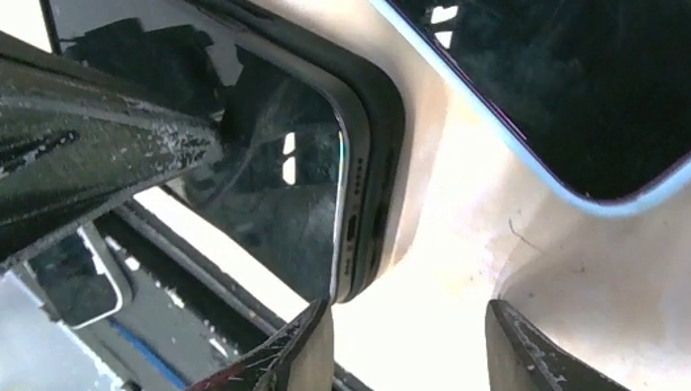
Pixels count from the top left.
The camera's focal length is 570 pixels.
Of the two, pixel [347, 97] and pixel [428, 294], which is closest to the camera? Return JSON.

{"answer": "pixel [347, 97]"}

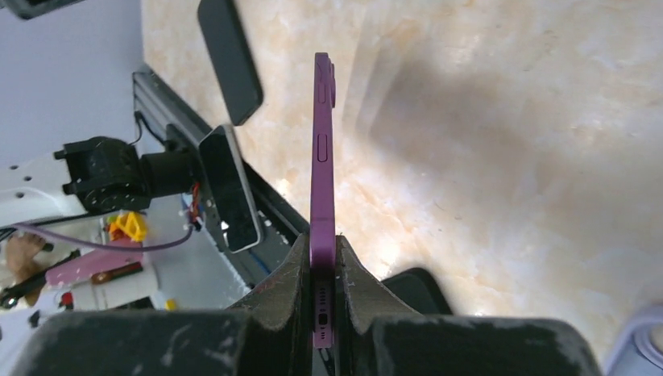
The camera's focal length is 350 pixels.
Of the two, pixel [89, 100] and pixel [319, 146], which is closest to the camera? Return JSON.

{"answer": "pixel [319, 146]"}

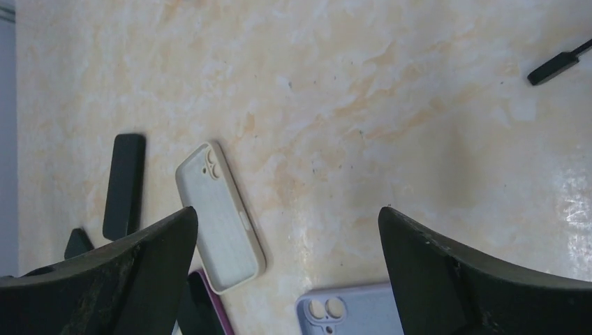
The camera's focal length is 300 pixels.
Of the two, pixel [199, 304] and pixel [290, 223], which is closest to the camera? Return JSON.

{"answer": "pixel [290, 223]"}

